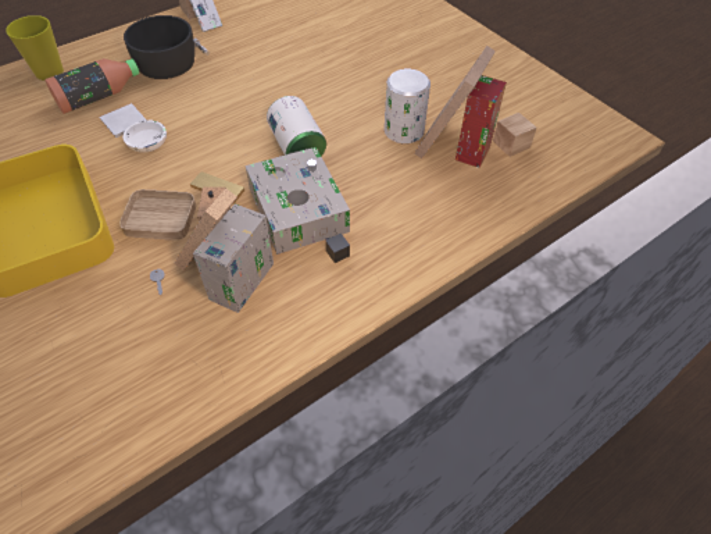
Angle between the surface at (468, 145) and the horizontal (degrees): 90°
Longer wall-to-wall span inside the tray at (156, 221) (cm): 10 centimetres
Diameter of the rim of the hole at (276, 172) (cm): 3 centimetres
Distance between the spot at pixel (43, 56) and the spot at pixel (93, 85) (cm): 14 centimetres
